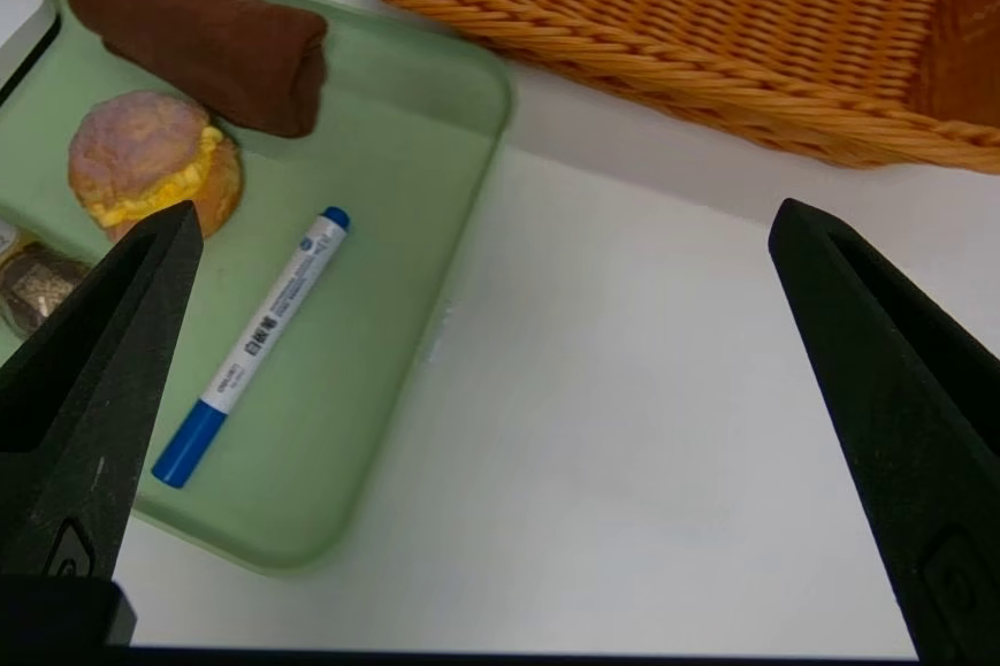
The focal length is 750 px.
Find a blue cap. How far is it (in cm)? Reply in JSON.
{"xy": [185, 449], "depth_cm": 32.7}
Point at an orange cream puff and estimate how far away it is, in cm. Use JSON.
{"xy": [154, 158], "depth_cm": 32.7}
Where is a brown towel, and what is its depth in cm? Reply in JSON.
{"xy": [231, 46], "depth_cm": 33.2}
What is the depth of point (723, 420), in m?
0.33
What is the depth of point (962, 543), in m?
0.07
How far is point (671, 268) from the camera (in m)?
0.35
